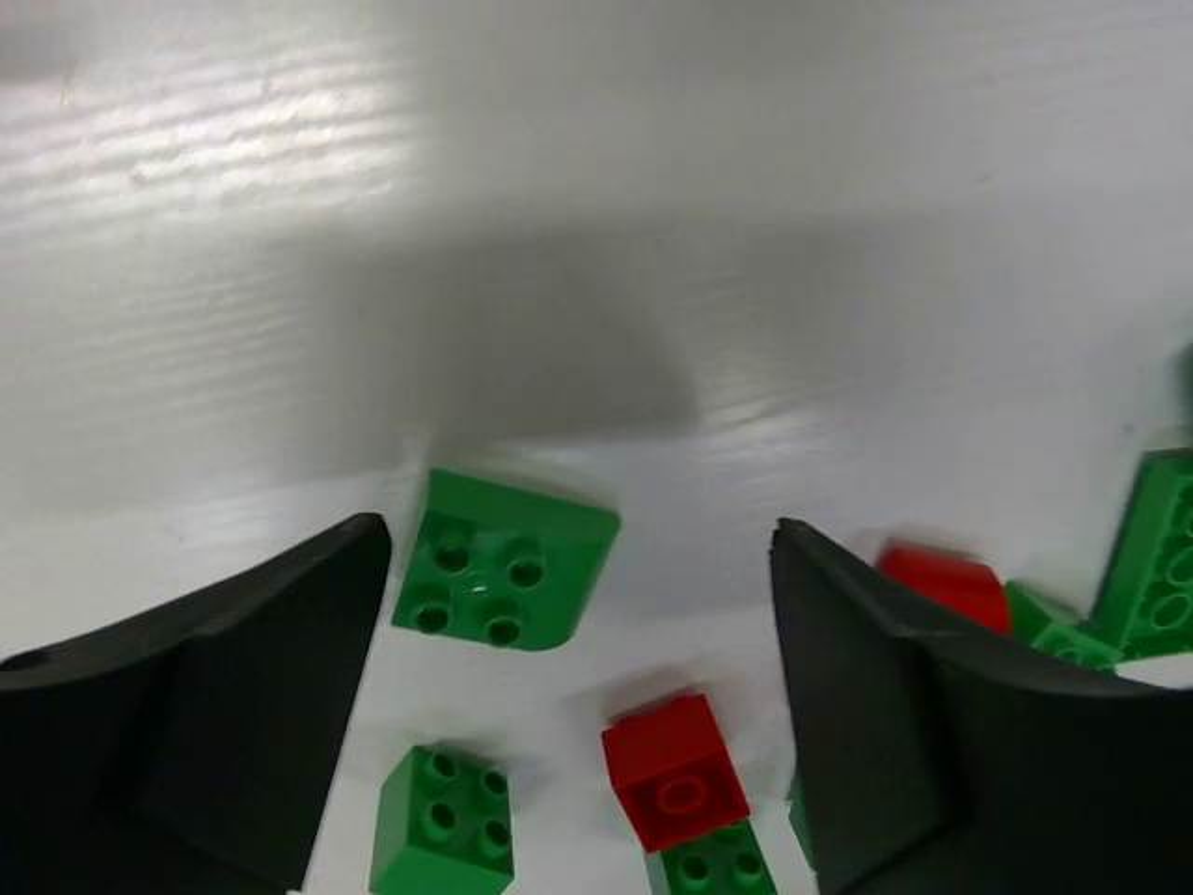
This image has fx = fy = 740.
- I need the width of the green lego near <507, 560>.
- 1.6 inches
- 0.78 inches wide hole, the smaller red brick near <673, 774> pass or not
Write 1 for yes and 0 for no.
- 0
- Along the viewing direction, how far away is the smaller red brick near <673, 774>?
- 7.7 inches
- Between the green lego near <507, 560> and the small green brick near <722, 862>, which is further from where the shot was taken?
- the small green brick
